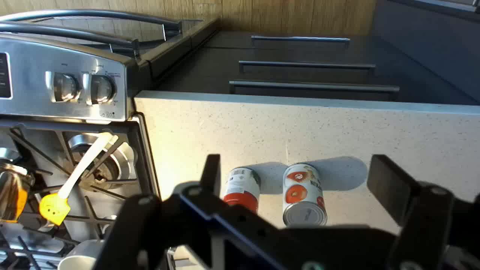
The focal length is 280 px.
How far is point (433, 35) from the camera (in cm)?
73.4
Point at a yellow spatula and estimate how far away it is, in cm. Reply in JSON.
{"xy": [54, 206], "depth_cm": 61.2}
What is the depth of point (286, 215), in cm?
46.8
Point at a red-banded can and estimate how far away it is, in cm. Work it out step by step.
Pixel: (242, 187)
Edges: (227, 183), (260, 192)
Apparent span = √((260 - 227)² + (192 - 183)²) = 34 px
Actual span ≈ 6.7 cm
Distance from the camera = focal length × actual span / apparent span = 280 × 6.7 / 34 = 55.2 cm
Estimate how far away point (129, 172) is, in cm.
63.6
